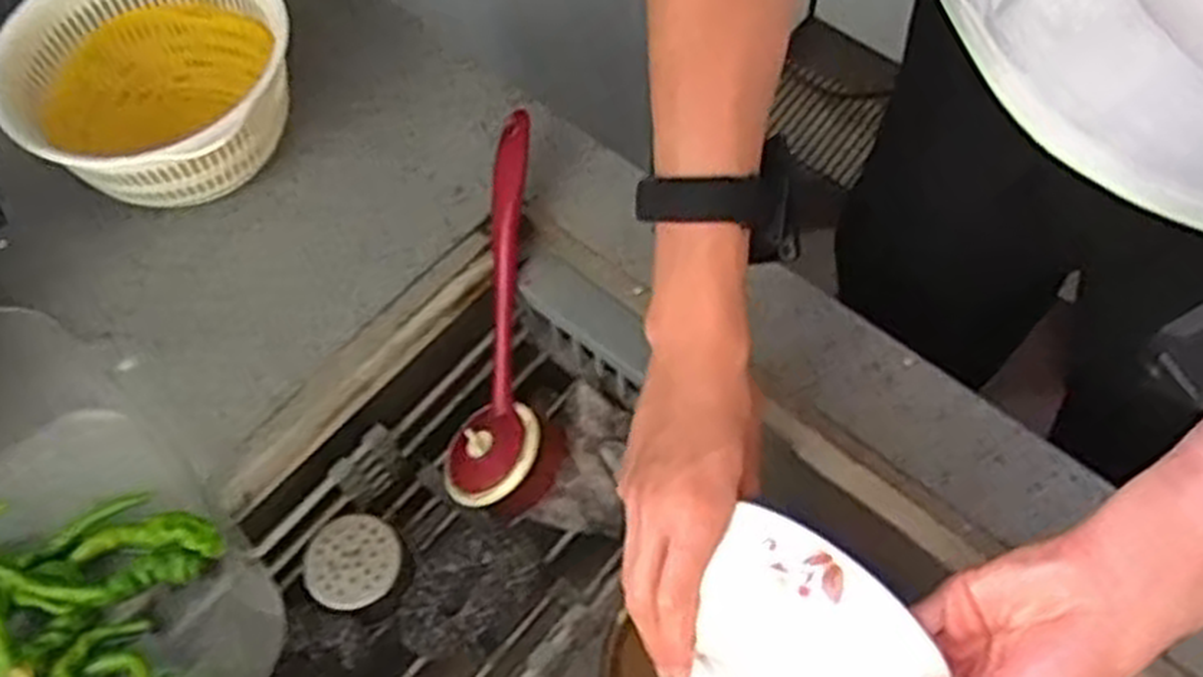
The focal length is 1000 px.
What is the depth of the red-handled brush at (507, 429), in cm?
69.6
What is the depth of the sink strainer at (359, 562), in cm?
64.6
